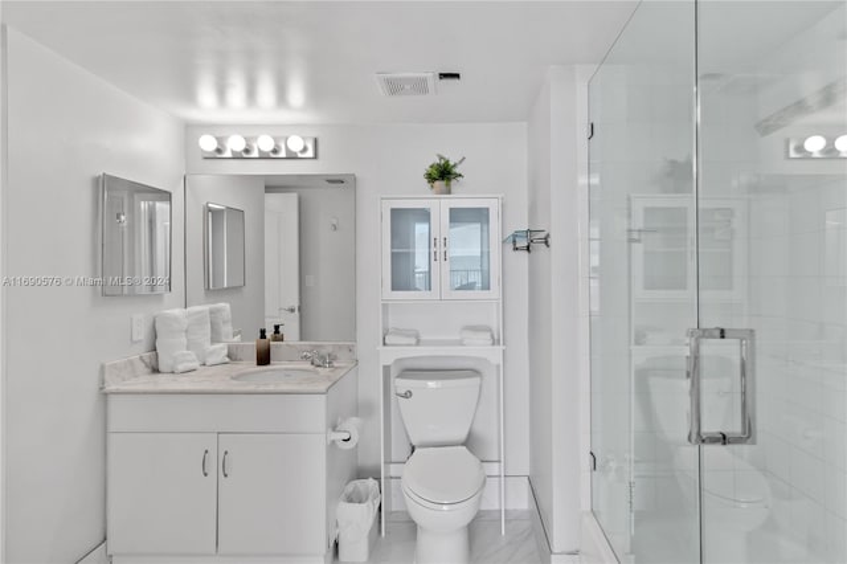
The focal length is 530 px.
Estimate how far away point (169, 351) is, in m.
2.791
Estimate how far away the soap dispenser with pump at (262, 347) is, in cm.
304.5
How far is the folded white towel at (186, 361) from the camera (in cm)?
283.4
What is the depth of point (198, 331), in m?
3.012
